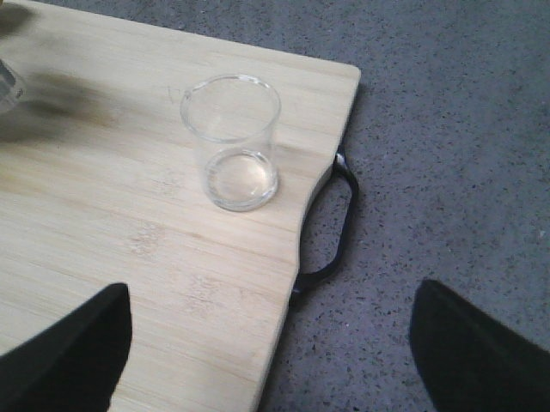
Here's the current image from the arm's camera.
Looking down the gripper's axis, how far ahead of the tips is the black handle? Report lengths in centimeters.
About 9.1 cm
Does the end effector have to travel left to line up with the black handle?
No
